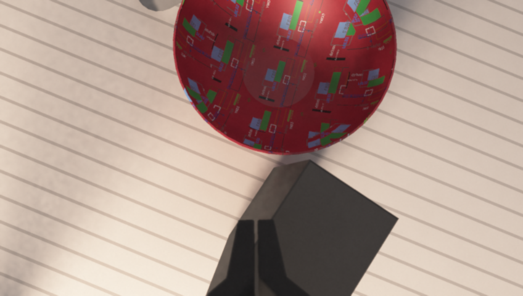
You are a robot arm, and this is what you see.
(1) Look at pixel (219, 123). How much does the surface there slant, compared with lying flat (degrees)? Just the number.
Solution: 67
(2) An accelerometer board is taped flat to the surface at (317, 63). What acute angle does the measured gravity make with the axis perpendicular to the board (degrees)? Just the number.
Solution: 33
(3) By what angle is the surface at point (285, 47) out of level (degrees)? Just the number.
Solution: 0
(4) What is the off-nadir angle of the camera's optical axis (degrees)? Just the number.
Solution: 4
